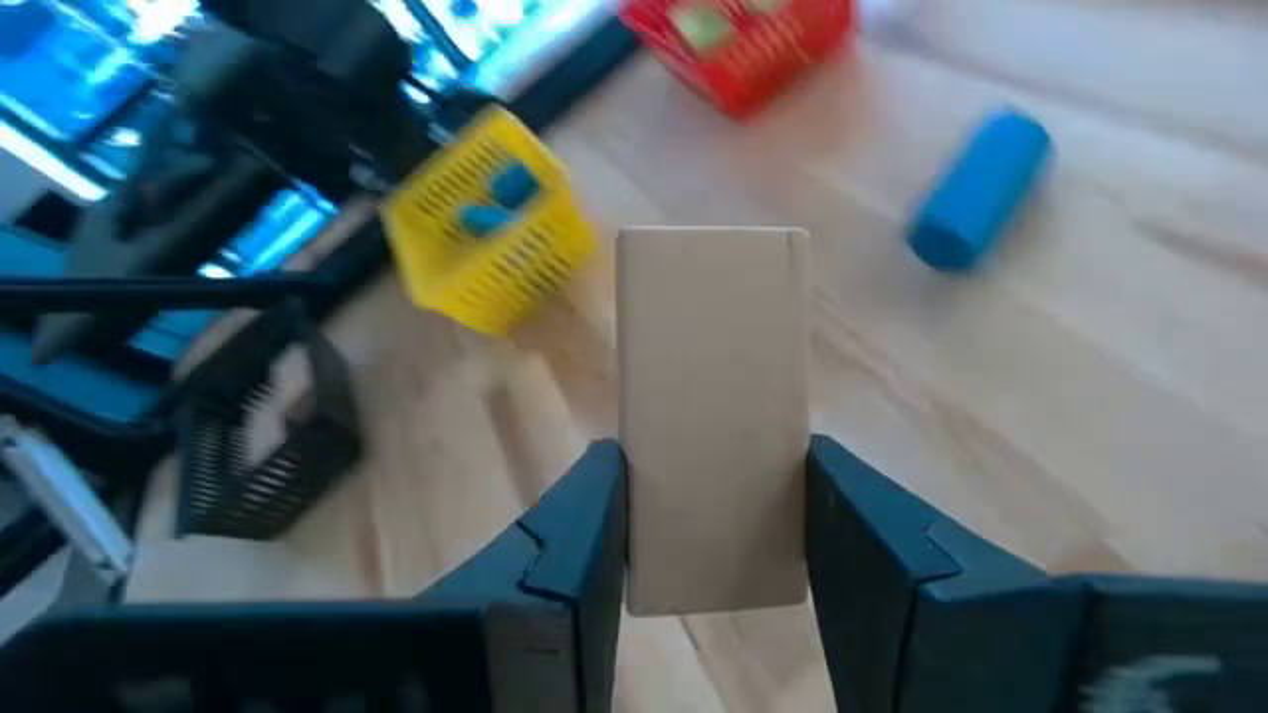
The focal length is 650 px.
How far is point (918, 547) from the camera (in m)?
0.068
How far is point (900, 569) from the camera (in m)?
0.066
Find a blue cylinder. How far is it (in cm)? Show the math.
Pixel: (979, 191)
Edges: (932, 264), (1029, 117)
Apparent span = √((1029 − 932)² + (264 − 117)²) = 176 px
Physical span ≈ 7.1 cm
Distance = focal length × physical span ÷ apparent span = 650 × 7.1 ÷ 176 = 26.2 cm
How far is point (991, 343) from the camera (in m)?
0.246
